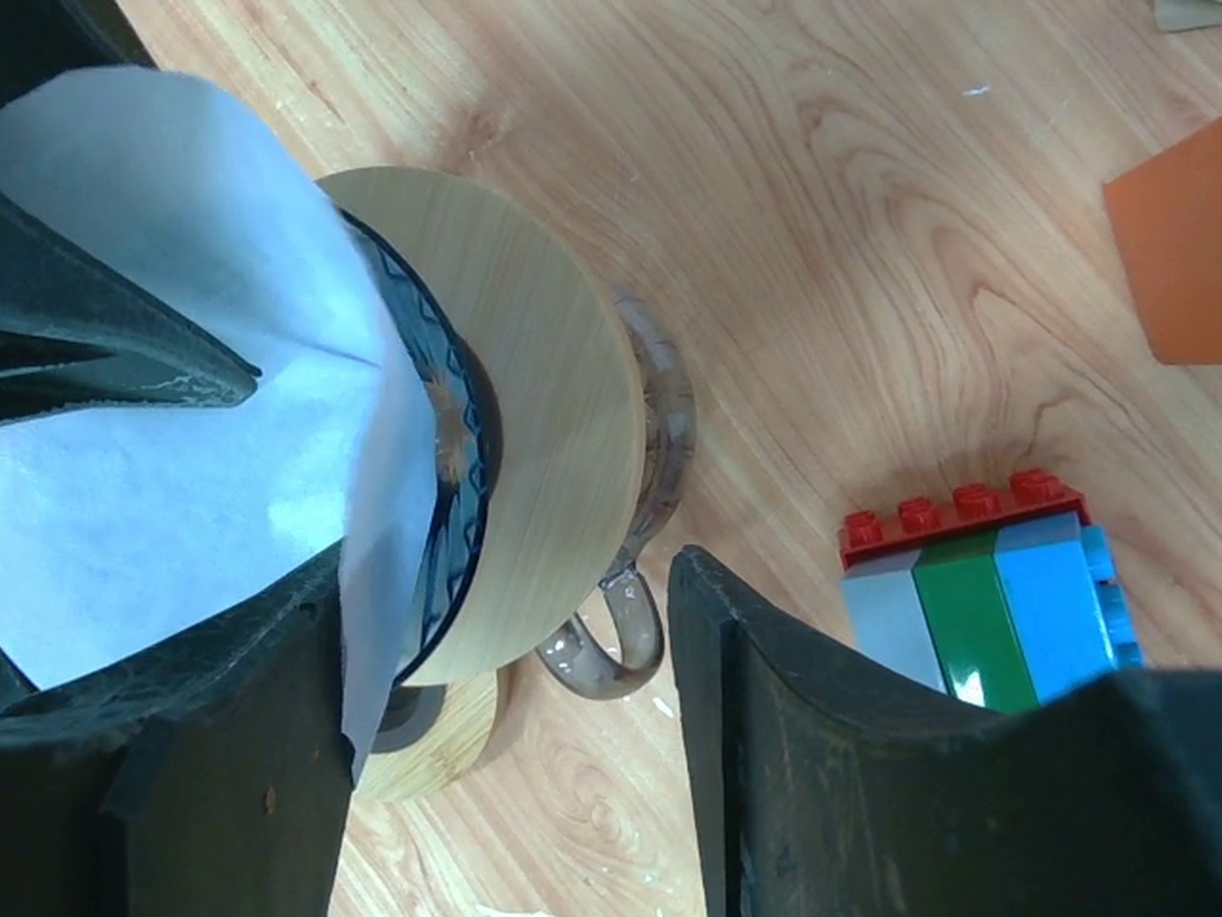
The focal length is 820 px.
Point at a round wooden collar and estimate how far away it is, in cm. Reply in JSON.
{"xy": [527, 310], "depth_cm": 17.5}
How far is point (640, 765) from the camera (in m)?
0.294
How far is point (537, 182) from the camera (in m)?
0.282
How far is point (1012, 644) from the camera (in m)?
0.202
